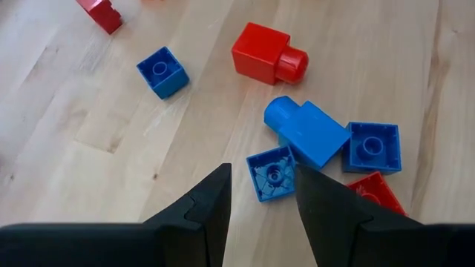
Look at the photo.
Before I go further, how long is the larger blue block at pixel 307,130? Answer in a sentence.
Lengthwise, the larger blue block at pixel 307,130 comes in at around 5.7 cm.

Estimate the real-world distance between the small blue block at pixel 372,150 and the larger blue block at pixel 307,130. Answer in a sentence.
Measured point to point, the small blue block at pixel 372,150 and the larger blue block at pixel 307,130 are 5.0 cm apart.

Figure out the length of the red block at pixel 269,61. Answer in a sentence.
Physically, the red block at pixel 269,61 is about 6.0 cm in length.

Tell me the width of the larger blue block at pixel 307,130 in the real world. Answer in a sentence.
The physical width of the larger blue block at pixel 307,130 comes out to 3.2 cm.

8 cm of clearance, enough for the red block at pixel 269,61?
yes

